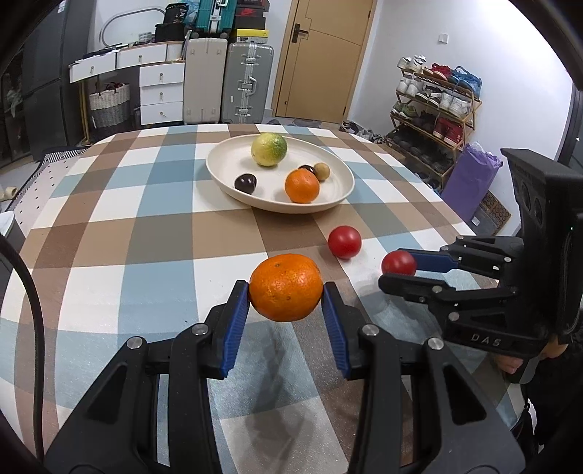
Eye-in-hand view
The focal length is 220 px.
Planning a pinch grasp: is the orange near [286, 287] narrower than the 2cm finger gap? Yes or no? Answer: no
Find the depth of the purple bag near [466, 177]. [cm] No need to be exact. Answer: 103cm
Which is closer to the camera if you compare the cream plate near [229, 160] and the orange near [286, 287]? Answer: the orange
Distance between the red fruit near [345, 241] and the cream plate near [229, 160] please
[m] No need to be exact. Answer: 0.20m
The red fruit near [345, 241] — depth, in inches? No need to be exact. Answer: 8in
